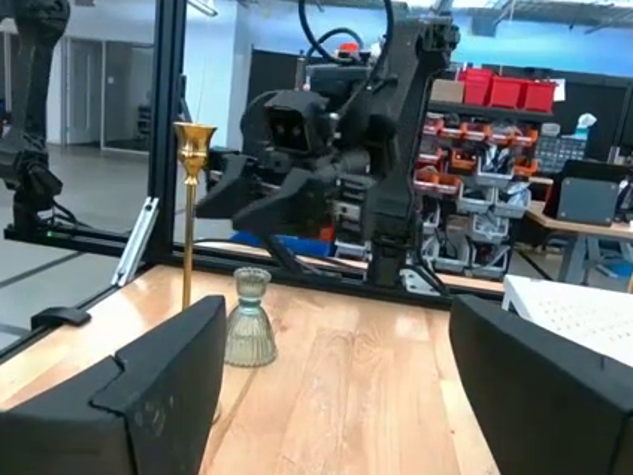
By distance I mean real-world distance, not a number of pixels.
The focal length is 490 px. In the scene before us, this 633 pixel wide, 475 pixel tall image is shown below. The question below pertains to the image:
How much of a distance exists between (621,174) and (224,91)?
3642mm

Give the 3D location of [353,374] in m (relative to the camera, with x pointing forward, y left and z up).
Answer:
(0.509, -0.037, -0.143)

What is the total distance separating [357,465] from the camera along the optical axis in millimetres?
376

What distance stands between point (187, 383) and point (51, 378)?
1.412 ft

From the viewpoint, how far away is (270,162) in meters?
0.433

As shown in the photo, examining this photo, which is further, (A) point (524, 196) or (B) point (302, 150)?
(A) point (524, 196)

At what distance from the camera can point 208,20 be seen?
4652 mm

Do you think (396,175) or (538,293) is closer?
(538,293)

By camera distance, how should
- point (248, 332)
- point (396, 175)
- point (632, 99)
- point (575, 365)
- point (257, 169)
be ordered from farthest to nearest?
point (632, 99), point (396, 175), point (248, 332), point (257, 169), point (575, 365)

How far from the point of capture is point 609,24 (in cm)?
430.6

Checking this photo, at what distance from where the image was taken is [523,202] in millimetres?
2199

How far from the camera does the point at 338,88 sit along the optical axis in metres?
0.457

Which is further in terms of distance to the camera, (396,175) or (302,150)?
(396,175)

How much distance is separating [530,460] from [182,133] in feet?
1.051

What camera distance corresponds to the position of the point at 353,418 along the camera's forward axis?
432mm

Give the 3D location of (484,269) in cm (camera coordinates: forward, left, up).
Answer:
(226.8, -77.2, -14.8)

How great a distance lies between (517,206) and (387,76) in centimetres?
180.0

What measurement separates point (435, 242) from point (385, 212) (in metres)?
1.692

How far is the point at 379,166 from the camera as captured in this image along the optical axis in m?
0.528

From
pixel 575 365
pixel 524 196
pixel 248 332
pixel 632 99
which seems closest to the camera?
pixel 575 365

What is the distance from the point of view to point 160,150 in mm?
717

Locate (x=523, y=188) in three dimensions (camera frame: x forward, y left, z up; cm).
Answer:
(220.9, -92.6, 21.9)

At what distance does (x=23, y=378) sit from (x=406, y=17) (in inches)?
23.17
